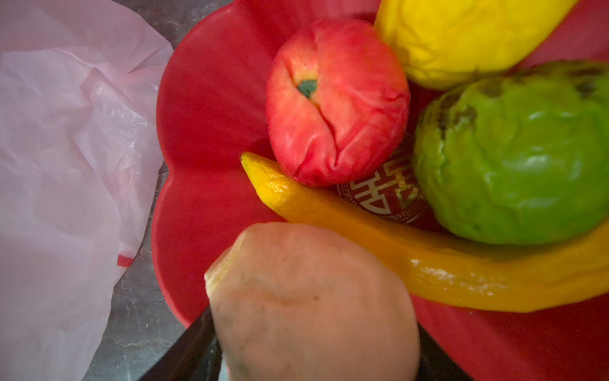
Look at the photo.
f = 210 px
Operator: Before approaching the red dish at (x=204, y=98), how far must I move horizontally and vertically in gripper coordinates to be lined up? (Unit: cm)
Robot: 5.4 centimeters to the left, 7.3 centimeters up
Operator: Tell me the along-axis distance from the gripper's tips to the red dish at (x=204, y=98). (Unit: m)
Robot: 0.070 meters
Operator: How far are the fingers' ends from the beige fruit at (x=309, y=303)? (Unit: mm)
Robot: 36 millimeters
